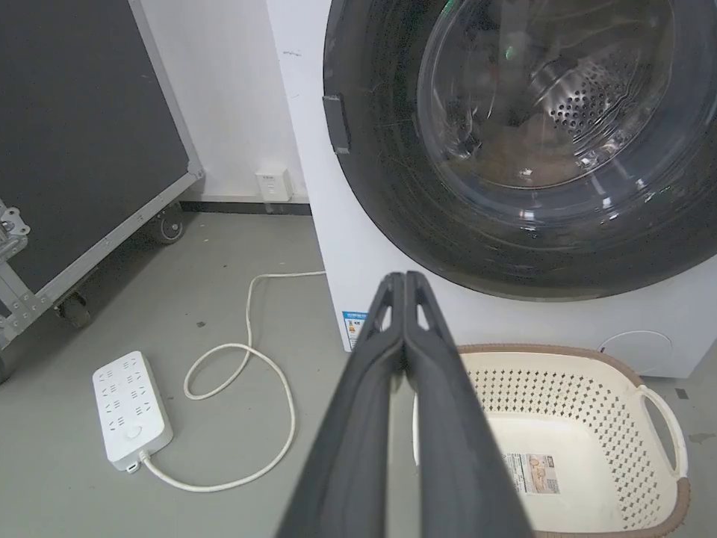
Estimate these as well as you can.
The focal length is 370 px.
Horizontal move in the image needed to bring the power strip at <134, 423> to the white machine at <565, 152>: right.
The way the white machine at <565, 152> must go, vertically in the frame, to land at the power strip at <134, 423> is down.
